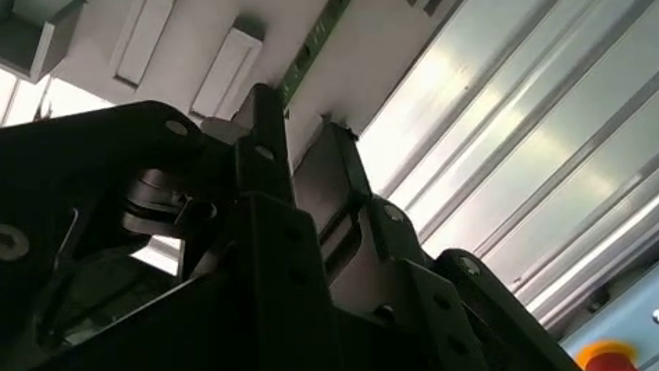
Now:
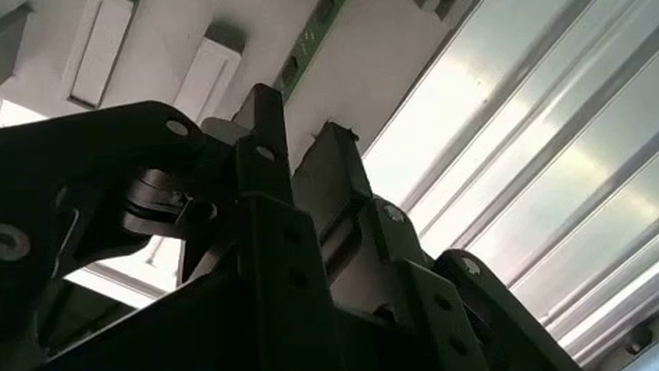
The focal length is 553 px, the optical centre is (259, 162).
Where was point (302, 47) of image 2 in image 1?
[314, 38]
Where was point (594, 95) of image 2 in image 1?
[558, 83]
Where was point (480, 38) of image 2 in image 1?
[462, 34]
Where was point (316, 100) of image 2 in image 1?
[322, 87]
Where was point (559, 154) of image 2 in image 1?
[526, 138]
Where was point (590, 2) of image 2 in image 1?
[553, 5]
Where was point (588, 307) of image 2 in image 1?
[555, 272]
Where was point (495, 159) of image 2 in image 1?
[475, 137]
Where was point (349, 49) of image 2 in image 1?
[353, 40]
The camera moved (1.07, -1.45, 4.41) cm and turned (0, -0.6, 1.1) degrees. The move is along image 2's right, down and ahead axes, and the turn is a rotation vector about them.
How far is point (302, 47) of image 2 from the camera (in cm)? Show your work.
Same point in image 1: (314, 38)
Lens distortion: small
Without the rotation = (314, 38) rotated by (0, 0.6, -1.1) degrees = (317, 37)
Shift in x = 317 - 302 = 15 px
Pixels from centre = 317 - 259 = 58 px
Depth = (focal length * move right - pixels from centre * move ahead) / shift = (553 * 1.07 - 58 * 4.41) / 15 = (591.71 - 255.78) / 15 = 335.93 / 15 = 22.4 cm
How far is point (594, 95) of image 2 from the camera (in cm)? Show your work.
Same point in image 1: (558, 83)
Lens distortion: small
Without the rotation = (558, 83) rotated by (0, 0.6, -1.1) degrees = (564, 77)
Shift in x = 564 - 594 = -30 px
Pixels from centre = 564 - 259 = 305 px
Depth = (focal length * move right - pixels from centre * move ahead) / shift = (553 * 1.07 - 305 * 4.41) / (-30) = (591.71 - 1345.05) / (-30) = -753.34 / (-30) = 25.1 cm
